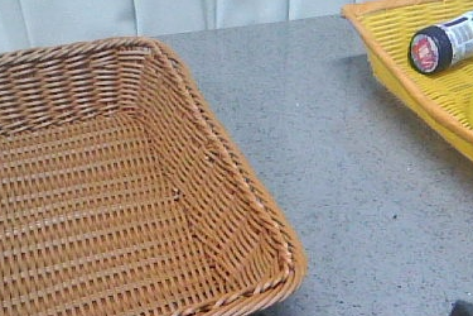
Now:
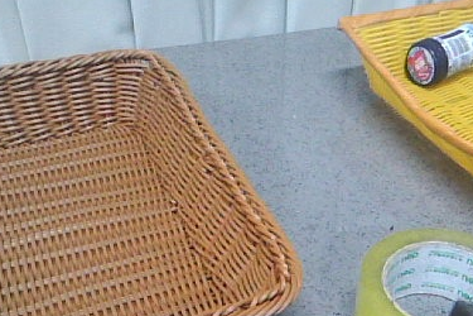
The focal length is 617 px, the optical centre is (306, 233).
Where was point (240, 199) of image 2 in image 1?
[243, 187]
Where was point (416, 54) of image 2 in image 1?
[420, 42]
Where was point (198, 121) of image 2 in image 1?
[201, 109]
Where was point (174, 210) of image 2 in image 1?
[176, 198]
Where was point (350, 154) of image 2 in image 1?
[353, 143]
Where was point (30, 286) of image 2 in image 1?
[33, 273]
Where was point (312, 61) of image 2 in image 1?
[314, 49]
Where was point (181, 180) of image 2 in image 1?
[183, 168]
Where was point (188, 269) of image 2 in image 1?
[191, 258]
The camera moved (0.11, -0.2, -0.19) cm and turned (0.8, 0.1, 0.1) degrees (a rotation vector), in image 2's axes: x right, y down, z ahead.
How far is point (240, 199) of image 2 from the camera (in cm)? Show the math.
Match in image 1: (243, 187)
Lens distortion: small
Corrected for the turn = (243, 187) rotated by (-0.8, -0.1, -0.1) degrees = (242, 196)
Shift in y = 196 - 199 = -3 px, too small to triangulate
Estimated depth ≈ 40.9 cm
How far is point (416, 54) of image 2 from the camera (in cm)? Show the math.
Match in image 1: (420, 42)
Lens distortion: small
Corrected for the turn = (420, 42) rotated by (-0.8, -0.1, -0.1) degrees = (418, 51)
Shift in y = 51 - 54 = -3 px, too small to triangulate
Estimated depth ≈ 65.0 cm
